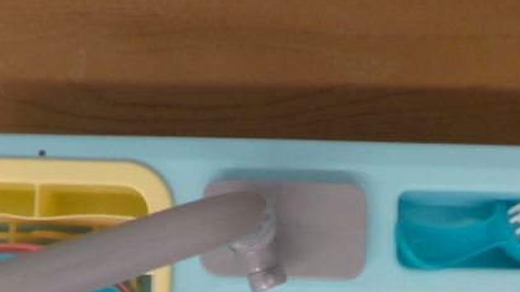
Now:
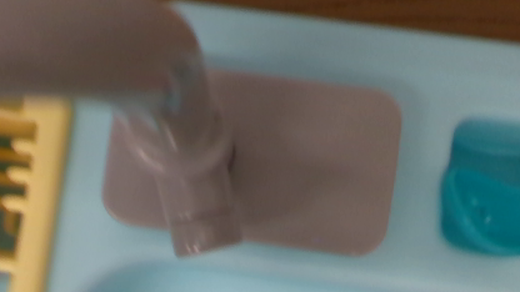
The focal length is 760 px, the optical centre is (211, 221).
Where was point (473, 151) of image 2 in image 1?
[414, 204]
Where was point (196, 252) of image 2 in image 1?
[264, 289]
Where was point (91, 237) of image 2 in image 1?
[195, 285]
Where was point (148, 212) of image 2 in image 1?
[228, 268]
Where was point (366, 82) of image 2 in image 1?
[344, 178]
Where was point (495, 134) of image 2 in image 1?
[424, 197]
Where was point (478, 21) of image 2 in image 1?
[414, 112]
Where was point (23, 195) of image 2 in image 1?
hidden
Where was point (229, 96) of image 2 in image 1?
[267, 197]
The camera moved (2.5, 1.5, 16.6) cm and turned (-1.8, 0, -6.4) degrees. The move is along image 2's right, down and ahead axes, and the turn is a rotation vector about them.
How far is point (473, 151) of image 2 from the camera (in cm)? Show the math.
Same point in image 1: (414, 204)
Lens distortion: small
With the camera's turn undone = (414, 204) rotated by (1.8, 0, 6.4) degrees = (416, 203)
Disparity in x = 416 − 473 = -57 px
Pixels from centre = 416 − 211 = 205 px
Depth = (focal length × move right − pixels from centre × move ahead) ÷ disparity = (760 × 2.5 − 205 × 16.6) ÷ (-57) = (1900 − 3403) ÷ (-57) = -1503 ÷ (-57) = 26.4 cm
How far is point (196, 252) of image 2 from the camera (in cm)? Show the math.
Same point in image 1: (264, 289)
Lens distortion: small
With the camera's turn undone = (264, 289) rotated by (1.8, 0, 6.4) degrees = (257, 271)
Disparity in x = 257 − 196 = 61 px
Pixels from centre = 257 − 211 = 46 px
Depth = (focal length × move right − pixels from centre × move ahead) ÷ disparity = (760 × 2.5 − 46 × 16.6) ÷ 61 = (1900 − 763.6) ÷ 61 = 1136.4 ÷ 61 = 18.6 cm
